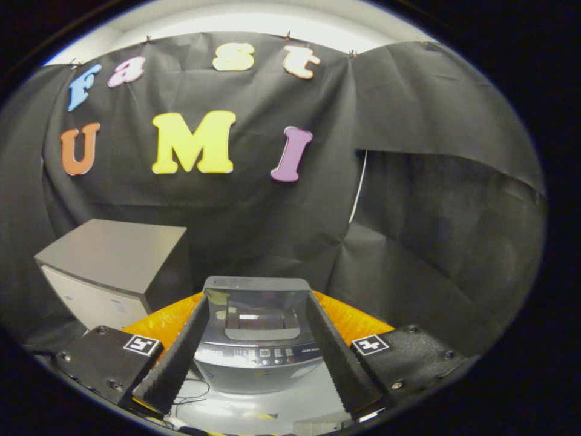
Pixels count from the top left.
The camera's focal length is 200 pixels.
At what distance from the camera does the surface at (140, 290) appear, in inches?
~9.2 in
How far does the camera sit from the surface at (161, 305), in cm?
~28.4 cm
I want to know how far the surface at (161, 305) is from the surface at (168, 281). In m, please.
~0.075 m
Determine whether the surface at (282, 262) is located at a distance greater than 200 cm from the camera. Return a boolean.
false
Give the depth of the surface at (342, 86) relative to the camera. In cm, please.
~69.2 cm
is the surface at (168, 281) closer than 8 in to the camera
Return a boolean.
false
